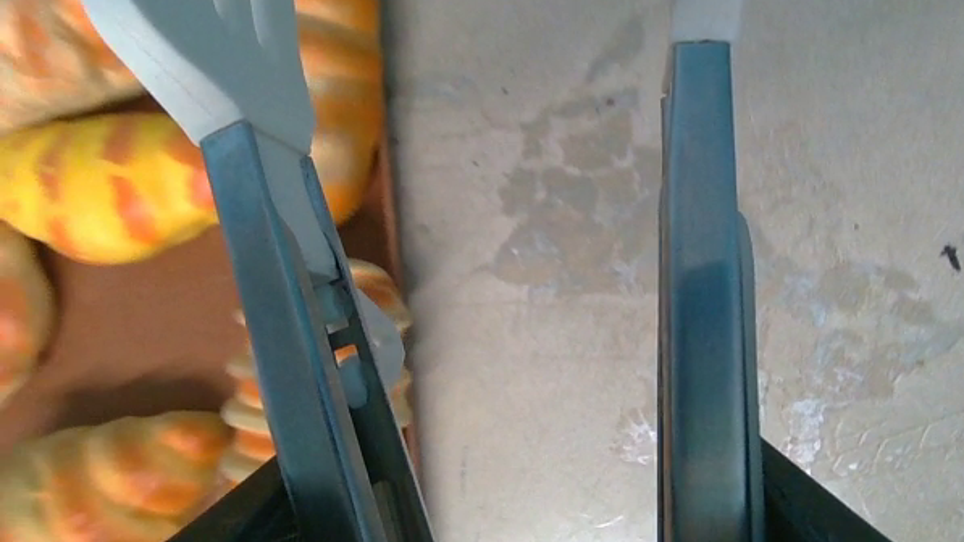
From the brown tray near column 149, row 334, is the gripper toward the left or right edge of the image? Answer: Right.
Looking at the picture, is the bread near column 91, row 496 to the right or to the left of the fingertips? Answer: Left.
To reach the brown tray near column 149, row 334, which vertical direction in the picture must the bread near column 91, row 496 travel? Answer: Up.
